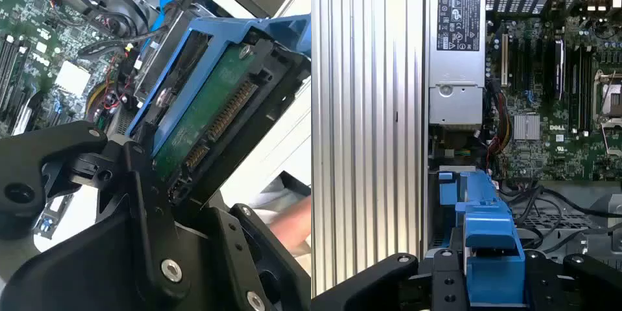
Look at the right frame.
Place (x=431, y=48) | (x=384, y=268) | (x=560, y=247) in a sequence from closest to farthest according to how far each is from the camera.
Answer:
1. (x=384, y=268)
2. (x=431, y=48)
3. (x=560, y=247)

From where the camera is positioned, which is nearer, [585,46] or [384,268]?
[384,268]

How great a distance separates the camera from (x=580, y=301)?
10.0cm

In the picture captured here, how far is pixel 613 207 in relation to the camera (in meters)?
0.374

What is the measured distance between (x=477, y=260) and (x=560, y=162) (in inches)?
15.37

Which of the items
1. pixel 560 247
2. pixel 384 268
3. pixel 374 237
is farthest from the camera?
pixel 374 237

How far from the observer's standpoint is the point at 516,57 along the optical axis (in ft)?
1.454

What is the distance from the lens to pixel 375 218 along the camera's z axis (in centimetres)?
46.7

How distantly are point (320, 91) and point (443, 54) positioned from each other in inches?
11.24

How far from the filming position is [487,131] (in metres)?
0.438

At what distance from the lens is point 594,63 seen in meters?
0.446

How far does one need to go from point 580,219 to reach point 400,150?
0.332 m

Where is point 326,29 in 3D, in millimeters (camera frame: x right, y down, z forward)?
(-253, -227, 454)

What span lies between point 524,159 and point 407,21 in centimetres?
32.4

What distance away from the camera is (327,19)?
1.492ft

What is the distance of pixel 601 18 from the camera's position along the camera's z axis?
1.448 ft

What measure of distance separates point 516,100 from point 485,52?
0.519ft

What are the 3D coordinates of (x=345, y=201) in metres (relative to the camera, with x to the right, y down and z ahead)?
(-0.222, 0.084, 0.463)

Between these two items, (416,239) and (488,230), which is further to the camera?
(416,239)

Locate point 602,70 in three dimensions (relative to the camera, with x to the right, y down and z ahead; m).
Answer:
(0.235, -0.147, 0.448)

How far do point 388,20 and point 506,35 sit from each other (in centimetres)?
21.3

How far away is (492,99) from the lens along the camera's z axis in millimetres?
439

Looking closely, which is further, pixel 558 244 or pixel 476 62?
pixel 558 244
